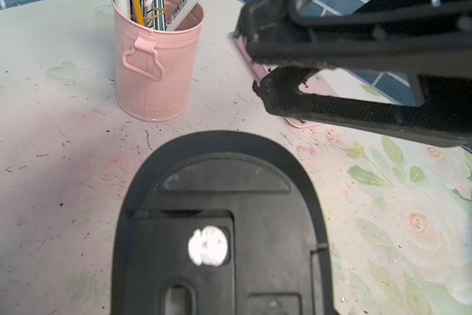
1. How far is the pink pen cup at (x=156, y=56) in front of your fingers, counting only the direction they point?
0.233 meters
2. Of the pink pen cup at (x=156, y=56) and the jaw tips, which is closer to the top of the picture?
The pink pen cup at (x=156, y=56)
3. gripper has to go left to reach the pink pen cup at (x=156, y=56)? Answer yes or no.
Yes
